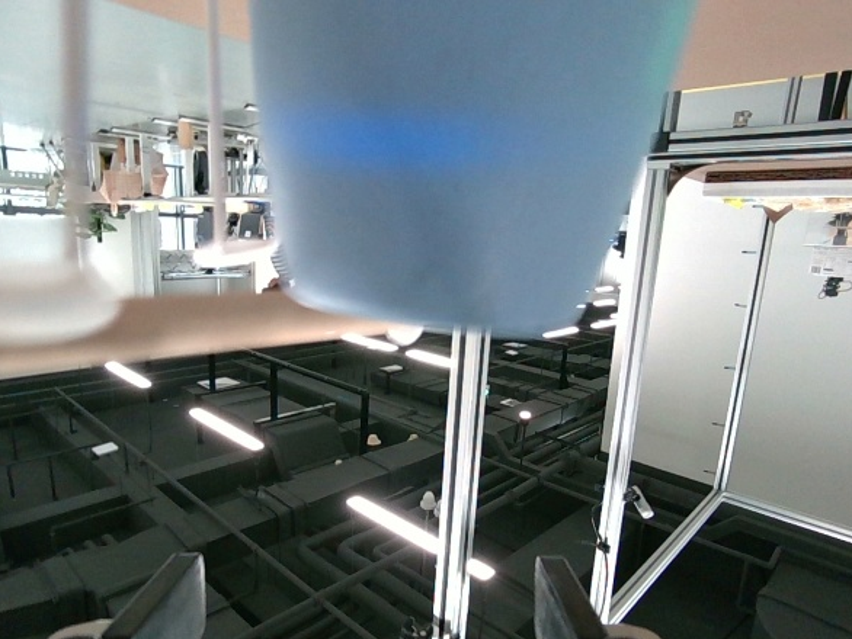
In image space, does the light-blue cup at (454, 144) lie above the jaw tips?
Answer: yes
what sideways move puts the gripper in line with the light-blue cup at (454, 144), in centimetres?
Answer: right 1.8
